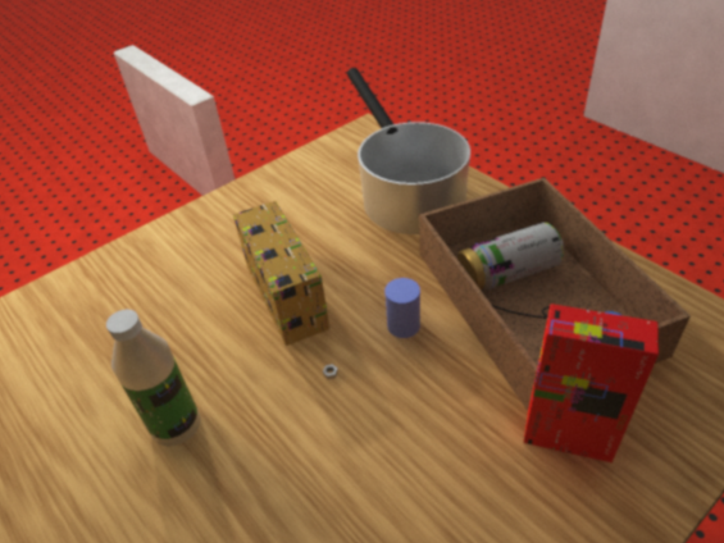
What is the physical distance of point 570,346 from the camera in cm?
54.5

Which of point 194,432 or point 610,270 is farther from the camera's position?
point 610,270

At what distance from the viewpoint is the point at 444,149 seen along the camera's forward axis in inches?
39.54

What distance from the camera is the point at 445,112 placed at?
8.453 ft

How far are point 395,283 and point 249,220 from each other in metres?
0.22

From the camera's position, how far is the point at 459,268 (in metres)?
0.77

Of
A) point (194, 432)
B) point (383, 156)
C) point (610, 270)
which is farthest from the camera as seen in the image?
point (383, 156)

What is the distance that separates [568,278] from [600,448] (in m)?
0.28

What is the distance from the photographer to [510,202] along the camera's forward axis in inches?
35.41

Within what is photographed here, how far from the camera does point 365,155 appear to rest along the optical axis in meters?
0.98

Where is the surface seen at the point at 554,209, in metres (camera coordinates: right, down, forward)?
(0.278, -0.090, 0.887)

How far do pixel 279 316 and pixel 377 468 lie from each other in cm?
21.9

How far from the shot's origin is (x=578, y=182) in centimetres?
216.3

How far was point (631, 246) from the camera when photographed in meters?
1.91

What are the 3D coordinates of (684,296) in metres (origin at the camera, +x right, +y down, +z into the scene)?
(0.430, 0.033, 0.811)

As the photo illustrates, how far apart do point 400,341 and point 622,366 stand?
0.31 m
